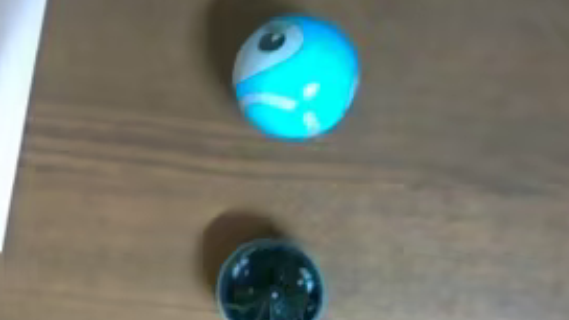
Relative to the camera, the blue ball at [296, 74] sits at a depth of 319mm.
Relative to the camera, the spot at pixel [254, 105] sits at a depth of 331mm.
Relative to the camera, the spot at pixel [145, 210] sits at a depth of 359mm.
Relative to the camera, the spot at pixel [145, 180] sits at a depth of 361mm.
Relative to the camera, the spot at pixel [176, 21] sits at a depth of 376mm.
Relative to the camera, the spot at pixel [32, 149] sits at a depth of 355mm.
